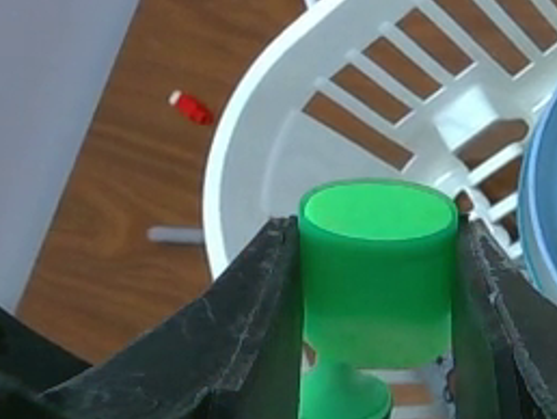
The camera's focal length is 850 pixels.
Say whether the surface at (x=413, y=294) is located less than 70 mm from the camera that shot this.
Nope

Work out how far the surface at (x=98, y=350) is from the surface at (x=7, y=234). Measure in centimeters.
16.2 cm

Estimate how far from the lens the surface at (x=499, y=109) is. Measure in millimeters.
465 mm

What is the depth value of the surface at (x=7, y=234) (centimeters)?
77.6 cm

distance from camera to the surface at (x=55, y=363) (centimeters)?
22.0 cm

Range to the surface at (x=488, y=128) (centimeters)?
46.4 cm

